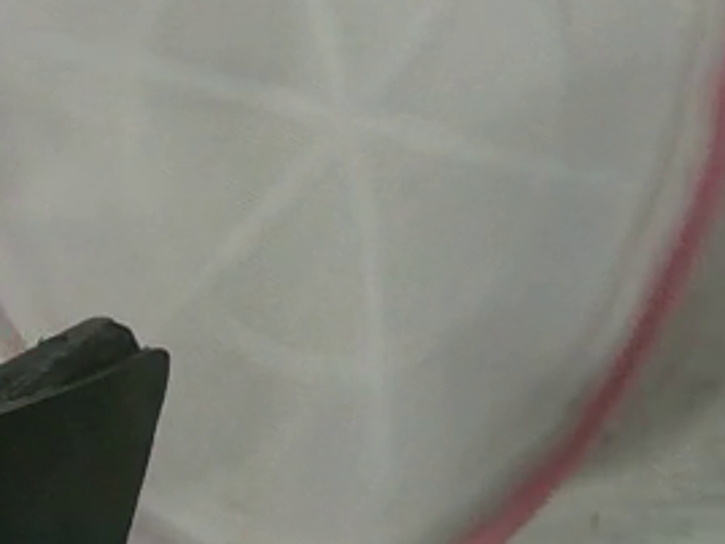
How far away from the viewer does point 575,119 sit? (in centimetres) Roughly is fine.
=> Approx. 18 centimetres.
Is distance camera to point 128,405 smaller than 6 centimetres? Return a boolean.
=> False
is the camera less than 31 centimetres away from point 111,370
Return a boolean.
=> True
